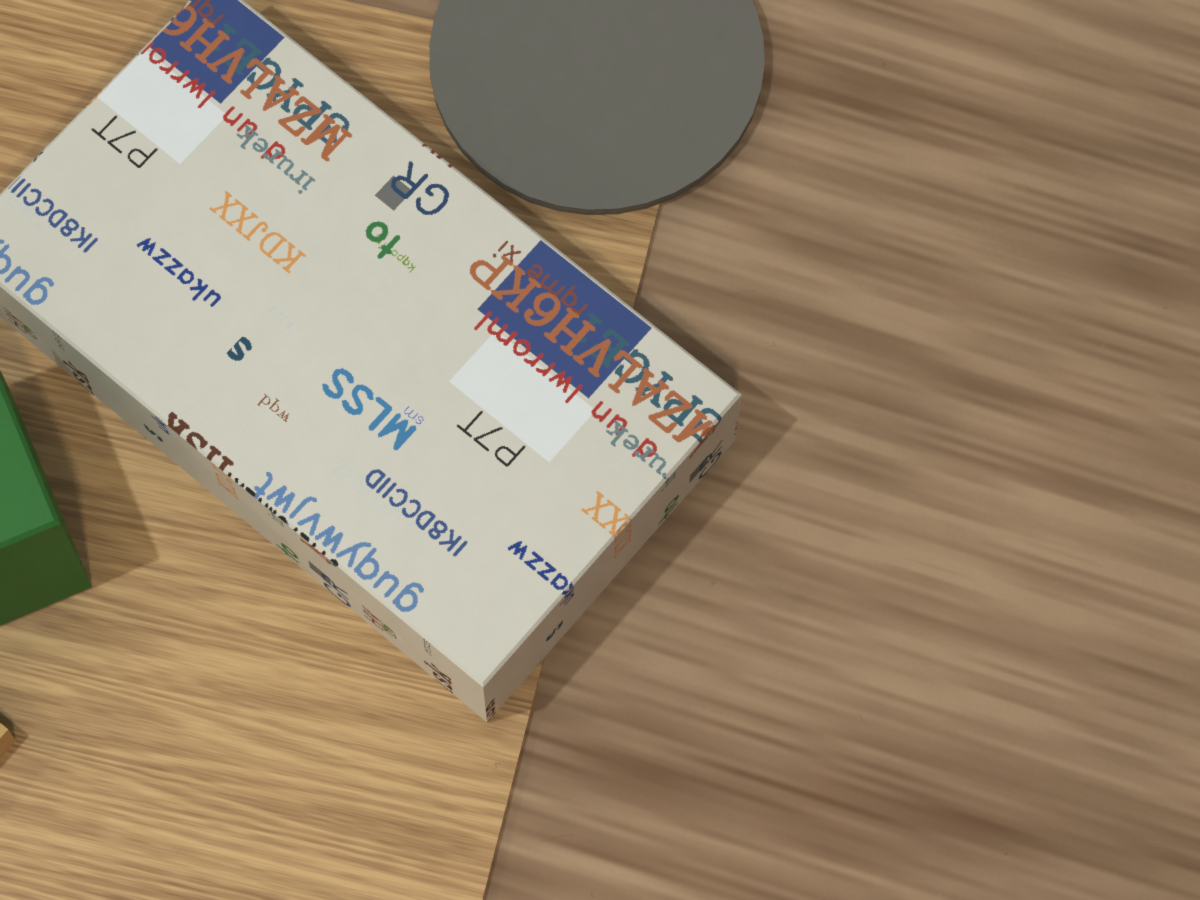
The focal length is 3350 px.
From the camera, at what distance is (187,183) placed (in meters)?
0.852

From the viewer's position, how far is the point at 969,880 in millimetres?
837

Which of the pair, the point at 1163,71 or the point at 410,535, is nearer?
the point at 410,535

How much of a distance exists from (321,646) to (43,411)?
0.097 m

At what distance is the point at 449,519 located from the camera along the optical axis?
0.824m

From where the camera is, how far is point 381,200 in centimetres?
85.1

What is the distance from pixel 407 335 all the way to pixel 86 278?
8.3 centimetres

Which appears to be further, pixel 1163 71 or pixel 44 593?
pixel 1163 71

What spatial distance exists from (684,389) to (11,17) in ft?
0.720

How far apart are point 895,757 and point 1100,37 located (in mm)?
209

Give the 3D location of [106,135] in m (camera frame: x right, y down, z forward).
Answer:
(-0.126, -0.080, 0.856)

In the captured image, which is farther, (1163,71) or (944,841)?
(1163,71)

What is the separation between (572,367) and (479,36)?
0.376ft

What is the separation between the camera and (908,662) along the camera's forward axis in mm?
854

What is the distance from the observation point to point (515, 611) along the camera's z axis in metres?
0.817

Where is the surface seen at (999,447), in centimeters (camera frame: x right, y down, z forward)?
(10.4, -0.1, 87.3)

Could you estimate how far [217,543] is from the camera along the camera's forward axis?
86.1 centimetres

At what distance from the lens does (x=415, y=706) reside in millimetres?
848

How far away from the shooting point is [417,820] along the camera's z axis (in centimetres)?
83.8

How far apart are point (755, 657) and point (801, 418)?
0.066 meters

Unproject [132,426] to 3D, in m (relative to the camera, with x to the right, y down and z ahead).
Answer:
(-0.121, -0.006, 0.869)
